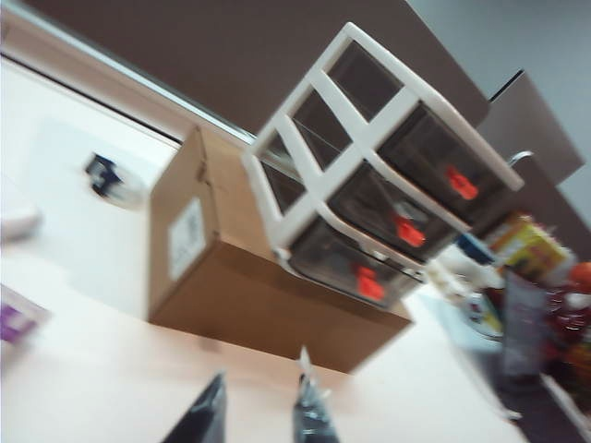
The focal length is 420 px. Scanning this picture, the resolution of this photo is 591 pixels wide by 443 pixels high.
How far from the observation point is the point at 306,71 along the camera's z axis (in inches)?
27.38

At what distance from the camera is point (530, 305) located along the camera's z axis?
0.795 m

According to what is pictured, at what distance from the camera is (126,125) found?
0.504 m

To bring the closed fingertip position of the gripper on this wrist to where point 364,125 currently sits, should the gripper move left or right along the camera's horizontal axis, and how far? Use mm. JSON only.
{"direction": "right", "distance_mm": 52}

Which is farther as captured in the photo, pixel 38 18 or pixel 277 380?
pixel 38 18

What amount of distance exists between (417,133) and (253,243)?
0.136m

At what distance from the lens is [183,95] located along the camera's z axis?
66.8 centimetres

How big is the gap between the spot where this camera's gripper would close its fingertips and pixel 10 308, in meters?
0.180

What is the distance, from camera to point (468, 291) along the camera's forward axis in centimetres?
91.6

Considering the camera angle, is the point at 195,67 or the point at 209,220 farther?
the point at 195,67

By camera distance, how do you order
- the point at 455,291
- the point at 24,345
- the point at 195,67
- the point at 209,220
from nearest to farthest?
1. the point at 24,345
2. the point at 209,220
3. the point at 195,67
4. the point at 455,291

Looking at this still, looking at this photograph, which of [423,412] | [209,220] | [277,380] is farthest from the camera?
[423,412]

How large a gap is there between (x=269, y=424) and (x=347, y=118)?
0.778 ft

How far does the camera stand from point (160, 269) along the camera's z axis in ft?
1.049

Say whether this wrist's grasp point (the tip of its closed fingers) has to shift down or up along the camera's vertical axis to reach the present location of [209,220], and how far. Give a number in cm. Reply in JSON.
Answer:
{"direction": "up", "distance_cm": 4.0}

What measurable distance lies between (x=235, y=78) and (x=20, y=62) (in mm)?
303

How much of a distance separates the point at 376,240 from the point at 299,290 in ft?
0.240

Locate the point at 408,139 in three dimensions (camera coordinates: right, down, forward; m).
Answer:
(0.070, -0.055, 0.280)

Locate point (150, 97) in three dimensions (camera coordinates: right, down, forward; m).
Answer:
(-0.221, -0.182, 0.611)

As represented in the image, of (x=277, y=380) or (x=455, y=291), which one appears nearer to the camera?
(x=277, y=380)

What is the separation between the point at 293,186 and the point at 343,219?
0.255ft

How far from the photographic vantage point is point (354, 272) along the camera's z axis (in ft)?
1.083

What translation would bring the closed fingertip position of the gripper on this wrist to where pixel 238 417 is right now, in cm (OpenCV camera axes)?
(-3.7, 10.2, 20.7)

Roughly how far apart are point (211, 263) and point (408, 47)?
1.945ft

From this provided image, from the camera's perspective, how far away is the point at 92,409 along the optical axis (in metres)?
0.236

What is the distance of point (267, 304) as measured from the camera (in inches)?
13.08

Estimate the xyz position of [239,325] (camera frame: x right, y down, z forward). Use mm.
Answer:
(-51, 83, 338)
